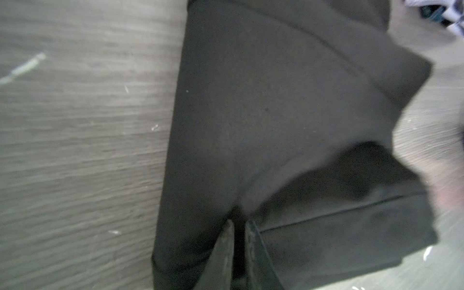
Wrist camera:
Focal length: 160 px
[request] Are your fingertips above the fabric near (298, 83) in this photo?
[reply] No.
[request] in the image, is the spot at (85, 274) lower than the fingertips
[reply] Yes.
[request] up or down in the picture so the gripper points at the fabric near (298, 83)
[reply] Should be up.
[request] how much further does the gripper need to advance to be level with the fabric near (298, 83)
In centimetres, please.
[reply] Estimated 5.3 cm.
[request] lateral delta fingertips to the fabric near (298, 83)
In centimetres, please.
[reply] Estimate: 4.3 cm right.
